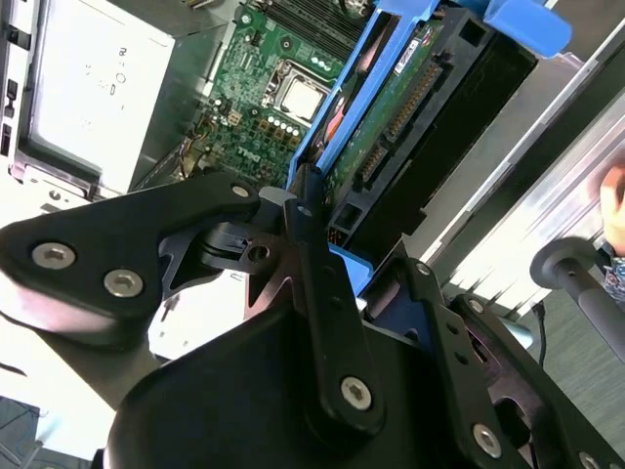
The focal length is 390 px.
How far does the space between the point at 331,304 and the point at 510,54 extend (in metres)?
0.09

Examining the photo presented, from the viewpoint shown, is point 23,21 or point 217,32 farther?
point 217,32

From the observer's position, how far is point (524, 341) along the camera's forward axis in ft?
1.80

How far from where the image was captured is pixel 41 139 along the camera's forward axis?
0.28 m

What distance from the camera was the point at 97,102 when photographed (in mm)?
267

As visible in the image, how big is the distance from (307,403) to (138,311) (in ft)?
0.11

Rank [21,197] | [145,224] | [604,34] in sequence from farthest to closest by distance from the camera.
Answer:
[21,197]
[604,34]
[145,224]

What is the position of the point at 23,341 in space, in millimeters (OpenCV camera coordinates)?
(-48, 18, 64)

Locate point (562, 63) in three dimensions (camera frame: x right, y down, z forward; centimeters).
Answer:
(17.5, -11.8, 26.6)

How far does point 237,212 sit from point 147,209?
24 millimetres

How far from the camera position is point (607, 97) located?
0.783ft

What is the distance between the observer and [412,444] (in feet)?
0.23

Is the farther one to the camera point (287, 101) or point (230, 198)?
point (287, 101)

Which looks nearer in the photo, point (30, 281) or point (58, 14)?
point (30, 281)

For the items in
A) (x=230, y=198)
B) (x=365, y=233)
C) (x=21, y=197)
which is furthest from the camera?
(x=21, y=197)

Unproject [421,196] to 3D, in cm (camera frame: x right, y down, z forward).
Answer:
(3.6, -1.2, 12.8)

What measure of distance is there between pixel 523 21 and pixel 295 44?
311 mm

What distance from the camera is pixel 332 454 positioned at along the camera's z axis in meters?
0.06

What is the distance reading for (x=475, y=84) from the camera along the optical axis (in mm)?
110

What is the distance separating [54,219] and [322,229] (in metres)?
0.07

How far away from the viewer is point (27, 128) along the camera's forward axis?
0.913 ft

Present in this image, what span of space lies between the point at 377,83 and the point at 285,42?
10.63 inches

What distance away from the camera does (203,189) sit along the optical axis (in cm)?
10.4
